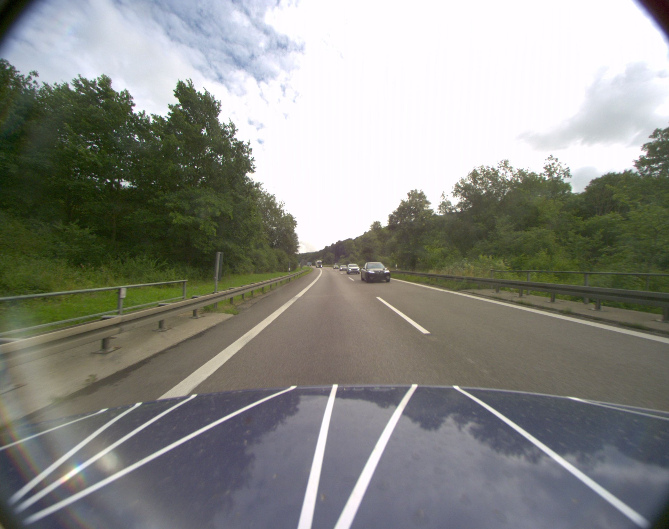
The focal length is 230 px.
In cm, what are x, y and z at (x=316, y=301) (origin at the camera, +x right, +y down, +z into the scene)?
(-92, 161, 1097)

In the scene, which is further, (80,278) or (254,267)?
(254,267)

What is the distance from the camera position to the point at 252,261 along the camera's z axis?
1190 inches

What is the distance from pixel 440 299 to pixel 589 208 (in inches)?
2145

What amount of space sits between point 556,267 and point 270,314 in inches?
809

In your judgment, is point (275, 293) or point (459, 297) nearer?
point (459, 297)

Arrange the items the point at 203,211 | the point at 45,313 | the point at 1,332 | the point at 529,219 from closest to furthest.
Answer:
the point at 1,332 → the point at 45,313 → the point at 203,211 → the point at 529,219

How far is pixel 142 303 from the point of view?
28.0 feet

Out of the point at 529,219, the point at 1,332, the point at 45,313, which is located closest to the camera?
the point at 1,332

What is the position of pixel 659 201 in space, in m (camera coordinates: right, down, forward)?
(31.68, -6.45, 23.00)

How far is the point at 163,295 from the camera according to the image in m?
11.3

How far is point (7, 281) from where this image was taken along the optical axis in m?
7.21

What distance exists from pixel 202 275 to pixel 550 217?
120 feet

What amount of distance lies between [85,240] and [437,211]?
126 ft

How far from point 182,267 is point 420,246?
27.7 m

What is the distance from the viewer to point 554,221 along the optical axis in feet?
91.4

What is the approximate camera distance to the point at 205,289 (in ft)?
47.6

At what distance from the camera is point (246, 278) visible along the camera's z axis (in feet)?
77.1

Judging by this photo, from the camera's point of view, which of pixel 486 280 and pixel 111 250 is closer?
pixel 486 280

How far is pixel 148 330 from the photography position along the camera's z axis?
4.69m

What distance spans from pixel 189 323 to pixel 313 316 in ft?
11.9

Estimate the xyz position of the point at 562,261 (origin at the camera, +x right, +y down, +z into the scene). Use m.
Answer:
(17.23, -0.47, 17.84)

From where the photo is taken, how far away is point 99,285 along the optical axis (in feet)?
40.9
